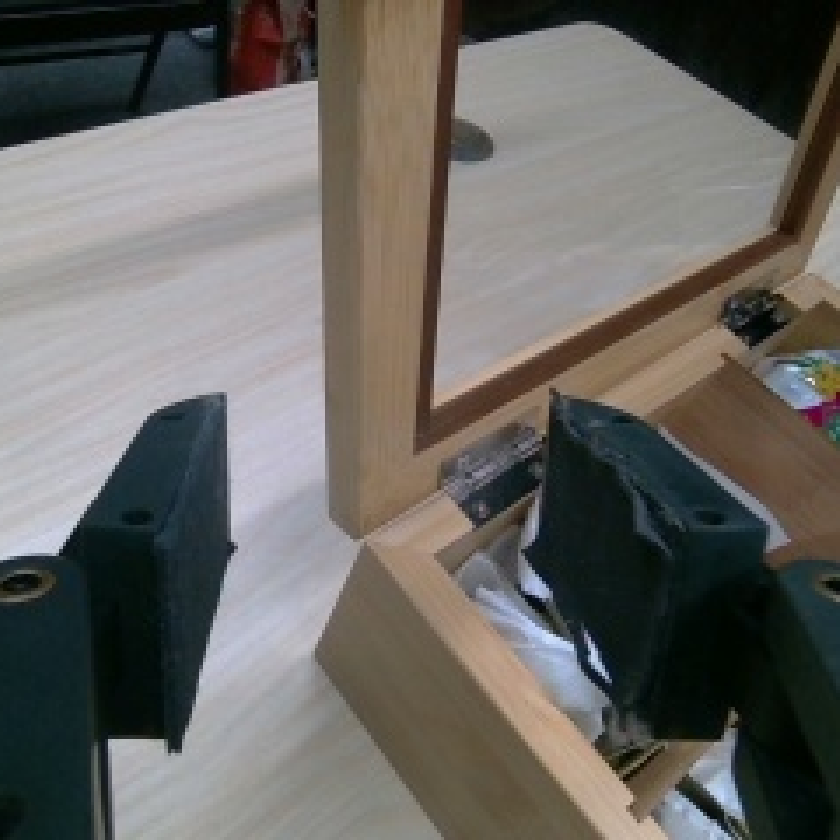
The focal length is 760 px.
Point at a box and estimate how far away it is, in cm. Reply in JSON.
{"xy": [509, 778], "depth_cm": 17.2}
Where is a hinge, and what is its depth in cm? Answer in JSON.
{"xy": [488, 481], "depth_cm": 20.3}
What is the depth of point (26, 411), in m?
0.28
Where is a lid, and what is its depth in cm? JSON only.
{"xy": [554, 253], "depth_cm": 20.2}
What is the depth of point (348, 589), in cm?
20.1
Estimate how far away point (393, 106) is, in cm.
13.0
